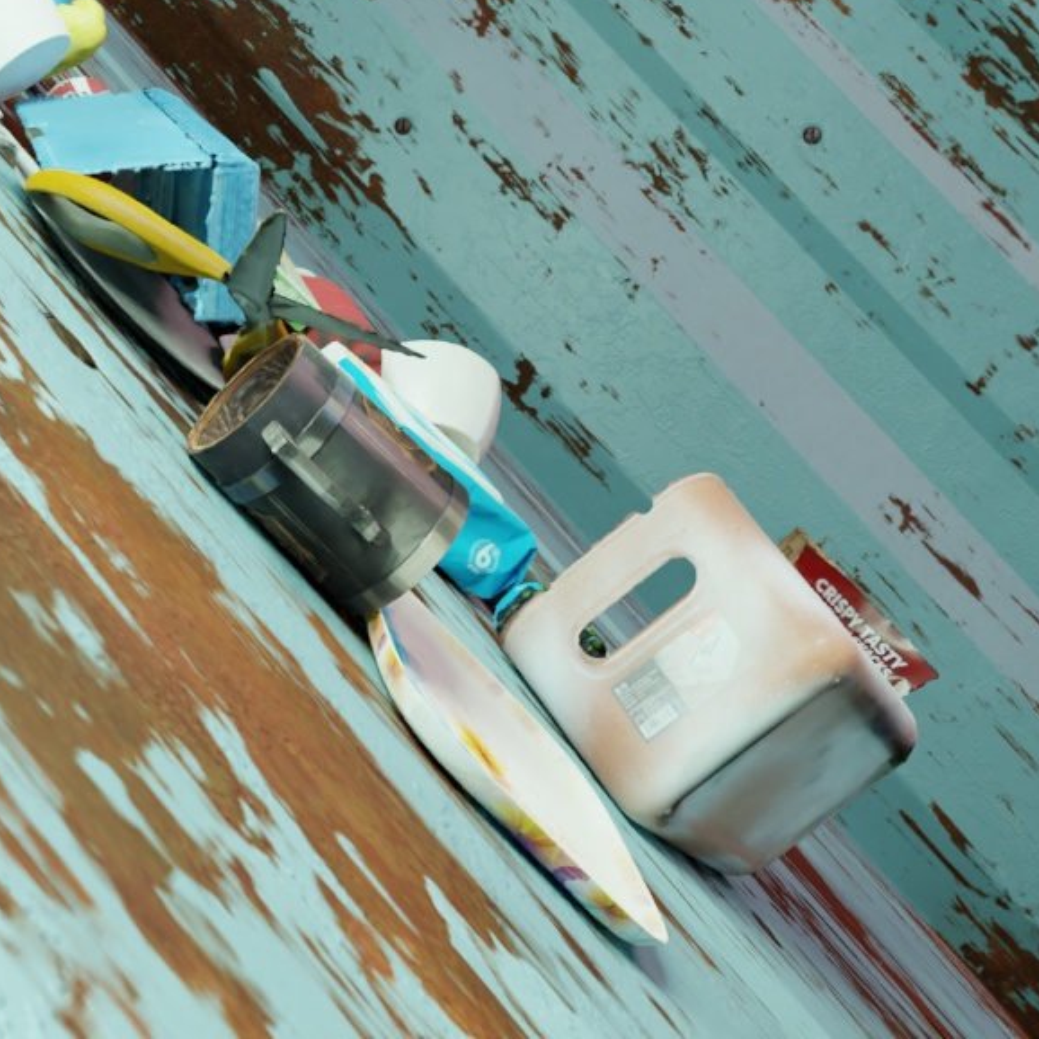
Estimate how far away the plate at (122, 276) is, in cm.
89.9
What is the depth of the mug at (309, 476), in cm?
73.3
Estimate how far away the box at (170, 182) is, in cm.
92.8
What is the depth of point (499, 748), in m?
0.763
